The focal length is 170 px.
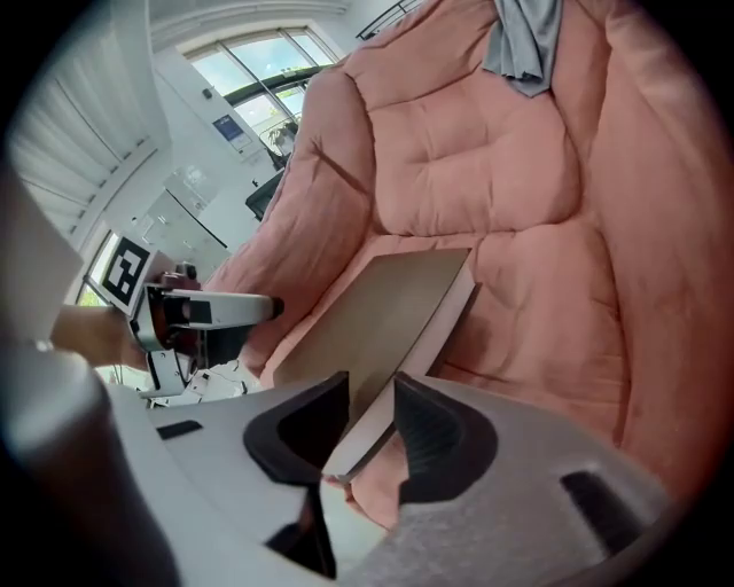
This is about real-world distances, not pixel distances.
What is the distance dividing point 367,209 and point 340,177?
8.8 cm

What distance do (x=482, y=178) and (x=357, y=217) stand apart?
0.231 metres

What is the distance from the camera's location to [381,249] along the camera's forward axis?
322mm

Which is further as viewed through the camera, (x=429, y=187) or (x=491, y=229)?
(x=429, y=187)

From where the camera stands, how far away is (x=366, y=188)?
33.0 cm

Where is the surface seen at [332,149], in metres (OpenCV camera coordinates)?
(-0.074, -0.300, 0.302)

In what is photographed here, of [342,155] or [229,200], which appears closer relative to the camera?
[342,155]

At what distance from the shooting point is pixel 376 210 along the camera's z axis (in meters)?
0.339

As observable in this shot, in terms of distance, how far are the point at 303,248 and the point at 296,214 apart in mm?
63

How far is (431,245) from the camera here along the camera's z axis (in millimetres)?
272

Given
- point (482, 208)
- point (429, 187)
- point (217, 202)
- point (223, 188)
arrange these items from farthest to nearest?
1. point (223, 188)
2. point (217, 202)
3. point (429, 187)
4. point (482, 208)

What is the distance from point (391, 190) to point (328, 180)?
12.6 centimetres

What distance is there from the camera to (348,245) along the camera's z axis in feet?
1.094

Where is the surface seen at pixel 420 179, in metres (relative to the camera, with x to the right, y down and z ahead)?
(0.095, -0.199, 0.269)

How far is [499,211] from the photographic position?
7.76 inches

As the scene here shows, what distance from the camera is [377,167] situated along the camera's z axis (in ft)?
1.041

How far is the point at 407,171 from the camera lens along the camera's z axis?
28.0 centimetres
